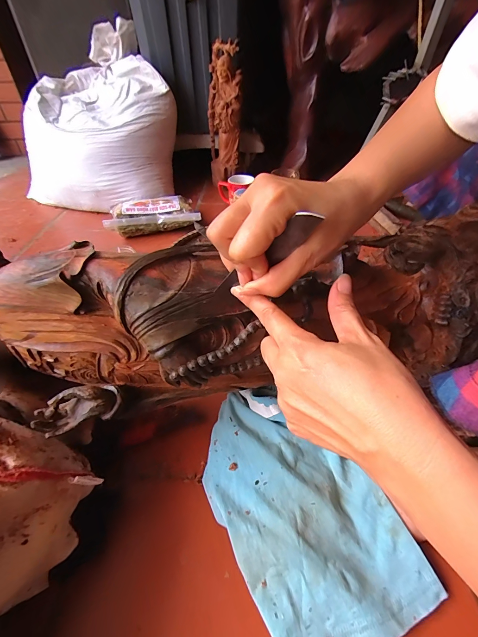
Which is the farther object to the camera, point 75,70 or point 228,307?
point 75,70

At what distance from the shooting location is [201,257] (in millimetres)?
293

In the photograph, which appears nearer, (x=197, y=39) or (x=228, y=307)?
(x=228, y=307)

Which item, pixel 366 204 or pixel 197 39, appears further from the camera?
pixel 197 39

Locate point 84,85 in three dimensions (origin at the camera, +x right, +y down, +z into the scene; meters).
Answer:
(-0.508, -0.768, 0.979)

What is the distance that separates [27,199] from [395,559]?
1.296 metres

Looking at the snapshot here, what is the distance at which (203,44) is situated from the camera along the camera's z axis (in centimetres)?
84.9

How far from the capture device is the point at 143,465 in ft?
1.236

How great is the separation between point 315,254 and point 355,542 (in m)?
0.300

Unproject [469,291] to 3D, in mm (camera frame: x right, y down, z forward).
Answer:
(234, -27, 301)

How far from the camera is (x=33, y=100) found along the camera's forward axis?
0.890 metres

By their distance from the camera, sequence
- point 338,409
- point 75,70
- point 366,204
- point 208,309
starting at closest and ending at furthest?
point 338,409, point 366,204, point 208,309, point 75,70

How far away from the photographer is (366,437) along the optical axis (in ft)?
0.512

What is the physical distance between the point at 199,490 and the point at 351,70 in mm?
1046

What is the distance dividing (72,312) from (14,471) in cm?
14.0

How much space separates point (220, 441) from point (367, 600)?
0.200 metres

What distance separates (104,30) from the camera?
0.885 m

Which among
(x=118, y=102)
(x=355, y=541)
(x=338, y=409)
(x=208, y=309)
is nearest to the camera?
(x=338, y=409)

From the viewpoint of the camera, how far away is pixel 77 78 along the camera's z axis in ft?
3.226

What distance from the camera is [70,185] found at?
2.842 feet

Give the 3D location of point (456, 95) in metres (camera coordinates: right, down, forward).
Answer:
(0.173, -0.178, 0.237)

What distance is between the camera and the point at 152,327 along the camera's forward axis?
251 millimetres

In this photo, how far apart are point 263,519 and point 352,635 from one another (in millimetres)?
114
